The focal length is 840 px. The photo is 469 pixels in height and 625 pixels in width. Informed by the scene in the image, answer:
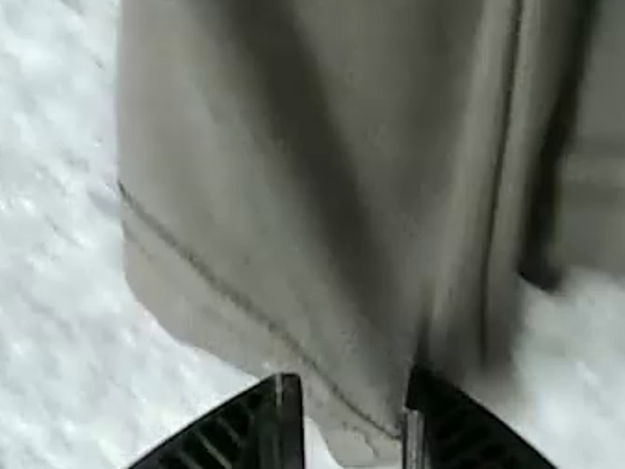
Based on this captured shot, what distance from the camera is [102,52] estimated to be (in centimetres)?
15.7

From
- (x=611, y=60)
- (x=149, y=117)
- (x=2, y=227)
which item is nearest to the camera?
(x=611, y=60)

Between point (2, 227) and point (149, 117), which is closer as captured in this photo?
point (149, 117)

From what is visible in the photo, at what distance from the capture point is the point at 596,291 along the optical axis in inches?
5.46

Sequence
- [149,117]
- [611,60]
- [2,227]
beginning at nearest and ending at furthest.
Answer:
1. [611,60]
2. [149,117]
3. [2,227]

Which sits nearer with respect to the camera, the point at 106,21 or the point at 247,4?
the point at 247,4

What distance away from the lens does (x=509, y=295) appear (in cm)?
14.1

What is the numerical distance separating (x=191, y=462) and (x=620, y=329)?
2.99 inches

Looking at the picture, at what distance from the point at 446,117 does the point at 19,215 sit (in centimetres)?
9.5

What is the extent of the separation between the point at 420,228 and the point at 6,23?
0.287 ft

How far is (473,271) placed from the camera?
139 mm

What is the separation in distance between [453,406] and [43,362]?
11.0 cm

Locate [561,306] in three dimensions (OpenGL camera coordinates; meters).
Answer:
(0.042, -0.012, -0.142)

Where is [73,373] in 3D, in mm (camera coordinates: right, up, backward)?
(-54, -31, -190)

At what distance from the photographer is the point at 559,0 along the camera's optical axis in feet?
0.392

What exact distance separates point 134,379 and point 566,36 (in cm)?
11.4

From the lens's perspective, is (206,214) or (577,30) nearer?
(577,30)

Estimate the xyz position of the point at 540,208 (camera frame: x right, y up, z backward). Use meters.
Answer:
(0.036, 0.004, -0.133)

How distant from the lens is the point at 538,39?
0.121m

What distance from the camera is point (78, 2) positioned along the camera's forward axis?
0.508ft

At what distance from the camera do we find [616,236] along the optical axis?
0.424 ft

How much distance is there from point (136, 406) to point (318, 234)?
70mm

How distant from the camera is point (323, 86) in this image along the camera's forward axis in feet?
0.445
